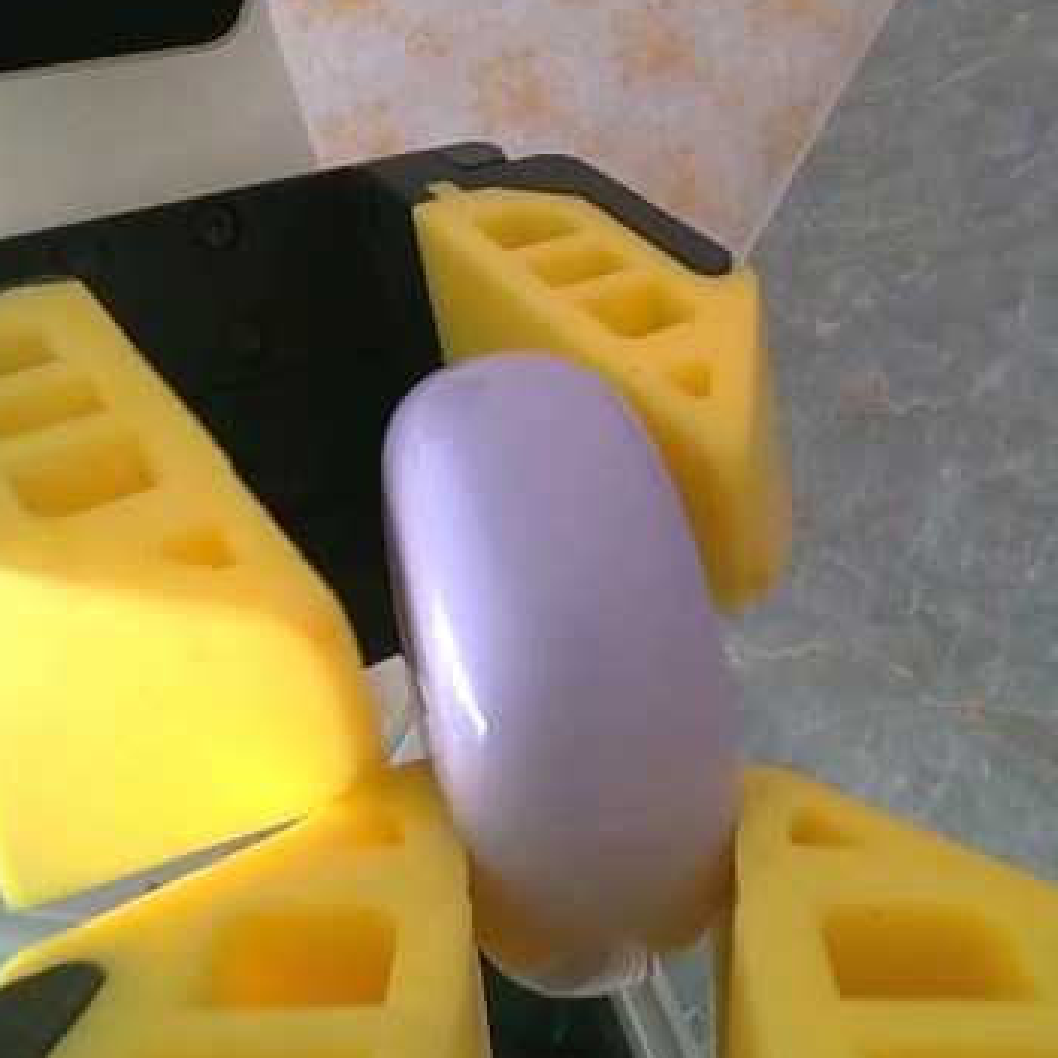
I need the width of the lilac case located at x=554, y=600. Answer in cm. That'd be about 2.0 cm.
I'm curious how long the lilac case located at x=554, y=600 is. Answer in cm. Probably 4.3 cm.
